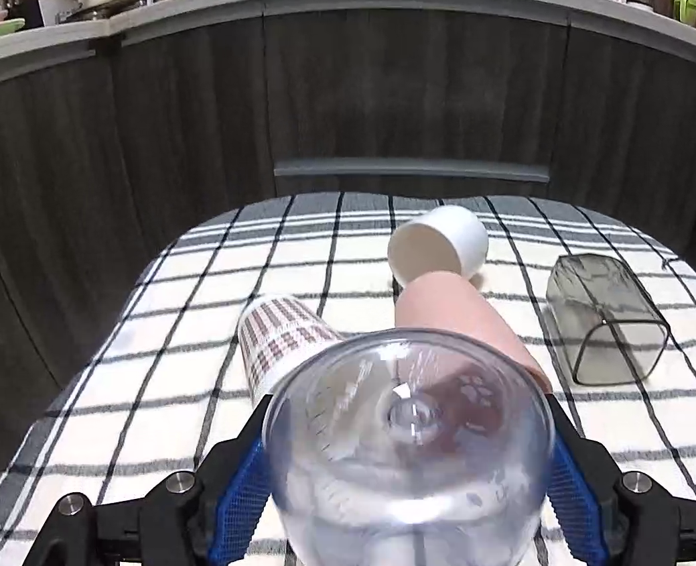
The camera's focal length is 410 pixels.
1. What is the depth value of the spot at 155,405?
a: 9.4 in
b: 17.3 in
a
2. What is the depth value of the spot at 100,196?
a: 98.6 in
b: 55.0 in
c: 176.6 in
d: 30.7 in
d
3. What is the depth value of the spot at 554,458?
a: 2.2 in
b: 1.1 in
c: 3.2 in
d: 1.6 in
c
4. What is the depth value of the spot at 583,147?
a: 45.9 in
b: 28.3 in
b
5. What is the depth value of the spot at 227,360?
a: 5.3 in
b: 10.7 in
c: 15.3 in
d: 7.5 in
b
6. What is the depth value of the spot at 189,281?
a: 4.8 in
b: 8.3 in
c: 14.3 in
c
